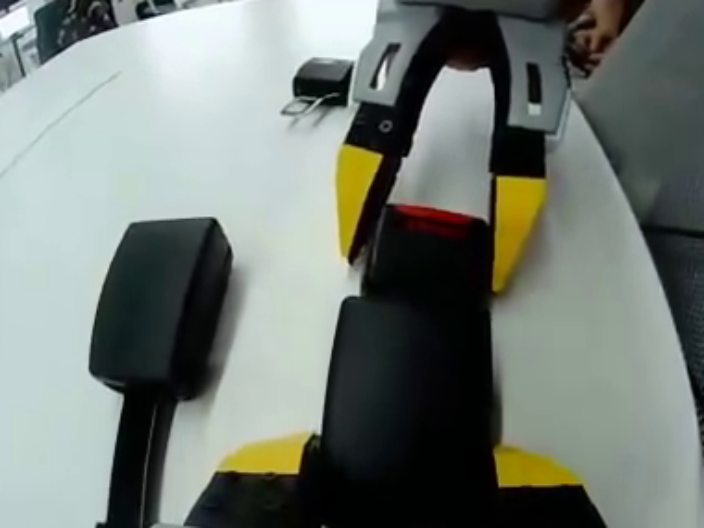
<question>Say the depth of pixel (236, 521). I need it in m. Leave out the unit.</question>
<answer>0.067</answer>
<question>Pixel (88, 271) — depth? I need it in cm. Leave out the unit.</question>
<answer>17.9</answer>
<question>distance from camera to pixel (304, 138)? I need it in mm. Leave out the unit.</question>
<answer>246</answer>
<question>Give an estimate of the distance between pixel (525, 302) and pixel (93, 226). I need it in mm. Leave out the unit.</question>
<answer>240</answer>
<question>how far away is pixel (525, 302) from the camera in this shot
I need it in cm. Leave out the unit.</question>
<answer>15.7</answer>
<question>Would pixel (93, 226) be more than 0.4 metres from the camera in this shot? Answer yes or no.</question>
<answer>No.</answer>
